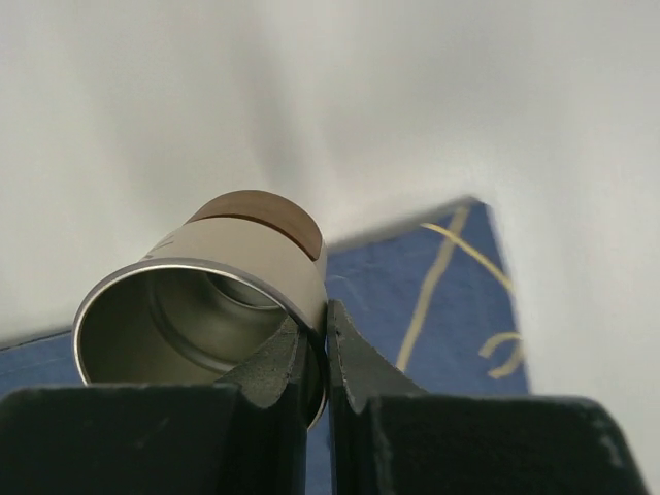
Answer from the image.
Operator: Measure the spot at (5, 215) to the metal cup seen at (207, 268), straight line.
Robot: It comes to 0.293 m.
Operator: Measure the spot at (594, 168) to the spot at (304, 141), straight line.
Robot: It comes to 0.187 m.
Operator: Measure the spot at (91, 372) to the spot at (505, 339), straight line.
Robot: It comes to 0.259 m.
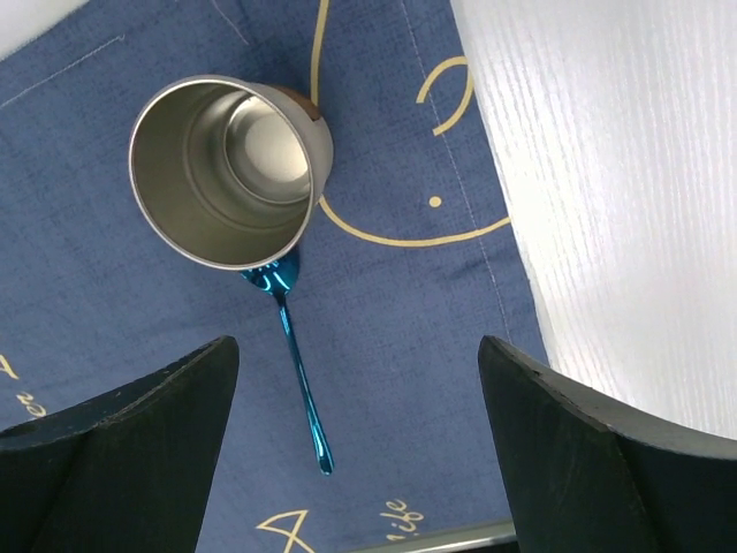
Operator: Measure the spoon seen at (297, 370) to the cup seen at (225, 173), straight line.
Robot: It comes to 0.139 m.
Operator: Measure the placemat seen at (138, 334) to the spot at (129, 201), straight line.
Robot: It comes to 0.096 m.
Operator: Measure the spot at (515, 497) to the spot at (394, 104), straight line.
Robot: It comes to 0.192 m.
